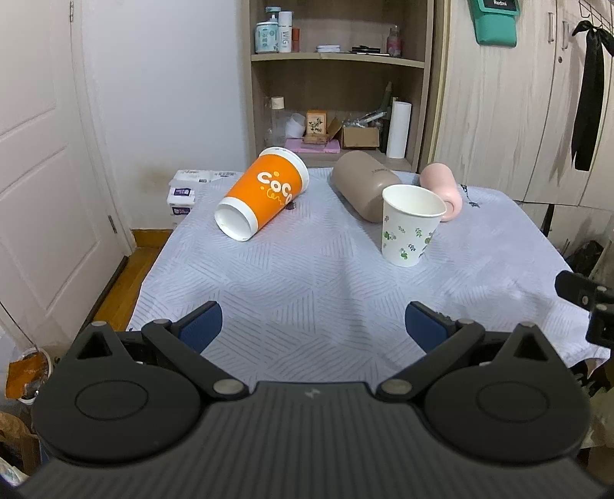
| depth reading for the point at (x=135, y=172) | 46.3 inches |
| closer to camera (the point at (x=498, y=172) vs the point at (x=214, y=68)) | the point at (x=498, y=172) |
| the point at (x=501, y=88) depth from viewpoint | 22.6 inches |
